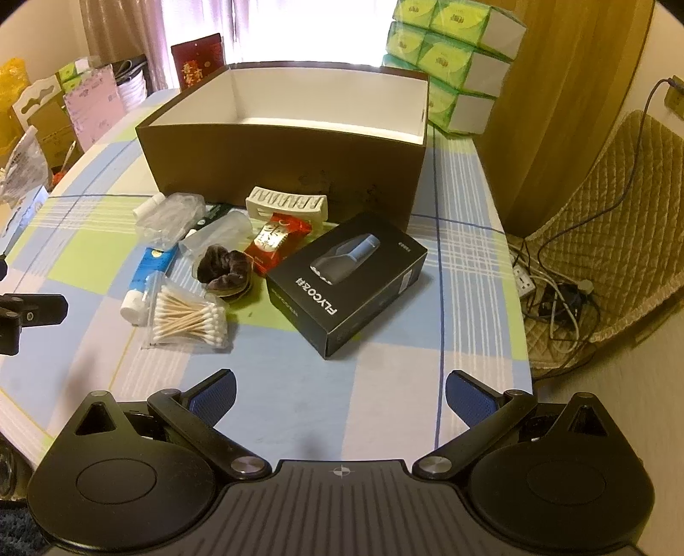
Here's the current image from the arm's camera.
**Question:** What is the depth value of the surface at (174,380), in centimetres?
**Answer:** The depth is 25.0 centimetres.

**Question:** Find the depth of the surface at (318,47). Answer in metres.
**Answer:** That's 1.155 metres.

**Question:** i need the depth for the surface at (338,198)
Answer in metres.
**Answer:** The depth is 0.326 metres.

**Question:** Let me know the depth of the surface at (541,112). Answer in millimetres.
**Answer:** Somewhere near 582 millimetres.

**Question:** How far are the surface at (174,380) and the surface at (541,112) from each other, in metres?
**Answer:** Around 0.902 metres, point to point.

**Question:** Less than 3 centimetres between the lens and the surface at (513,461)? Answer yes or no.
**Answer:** No.

